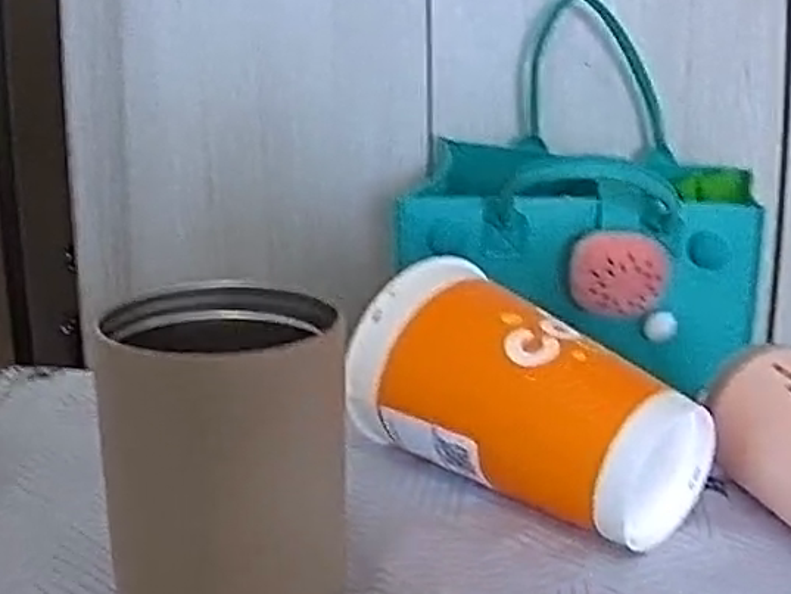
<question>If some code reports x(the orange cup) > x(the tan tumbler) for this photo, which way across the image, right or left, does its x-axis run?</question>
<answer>right</answer>
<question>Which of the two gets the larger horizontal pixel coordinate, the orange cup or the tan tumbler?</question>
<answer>the orange cup</answer>
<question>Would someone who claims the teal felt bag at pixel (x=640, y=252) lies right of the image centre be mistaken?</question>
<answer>no</answer>
